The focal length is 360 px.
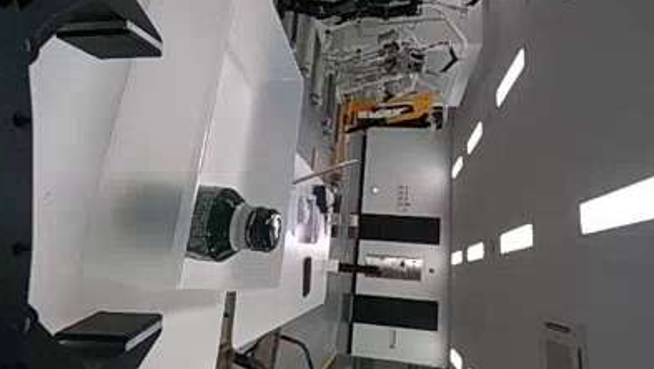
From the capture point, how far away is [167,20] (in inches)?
12.20

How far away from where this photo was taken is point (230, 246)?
301mm

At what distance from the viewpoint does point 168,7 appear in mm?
312

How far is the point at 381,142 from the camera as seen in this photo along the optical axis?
7.799 metres
